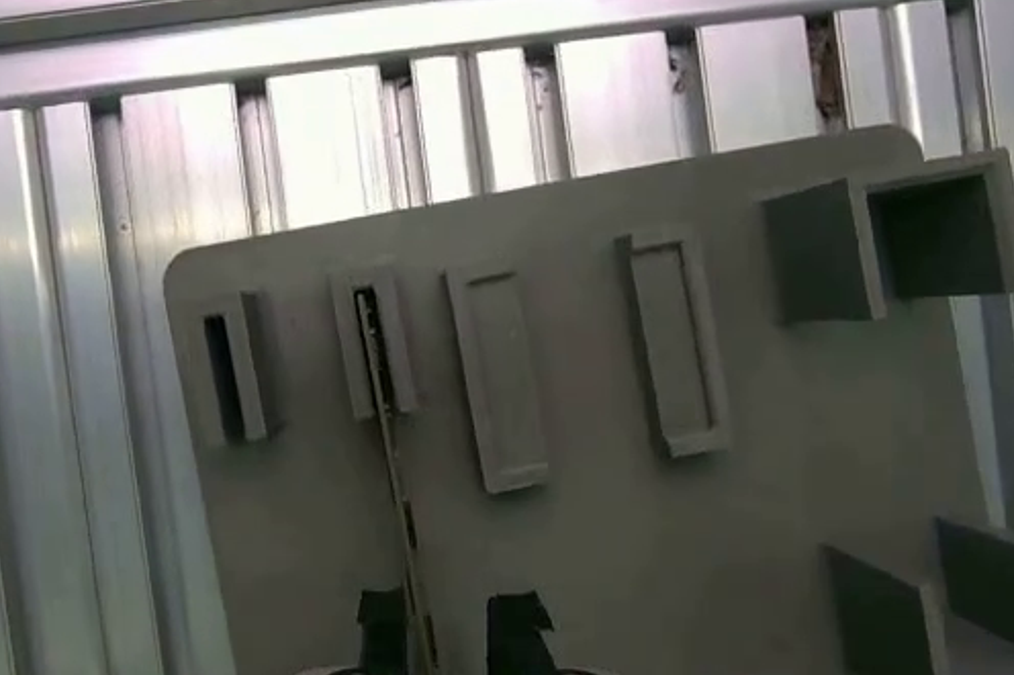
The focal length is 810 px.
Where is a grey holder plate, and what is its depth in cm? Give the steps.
Pixel: (630, 446)
Edges: (224, 588), (971, 455)
Size in pixels = √((971 - 224)² + (588 - 455)²) = 759 px
Real size ≈ 20.4 cm
Depth = focal length · real size / size in pixels = 810 · 20.4 / 759 = 21.8 cm
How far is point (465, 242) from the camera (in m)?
0.212
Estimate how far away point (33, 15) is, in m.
0.216
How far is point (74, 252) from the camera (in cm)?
22.0
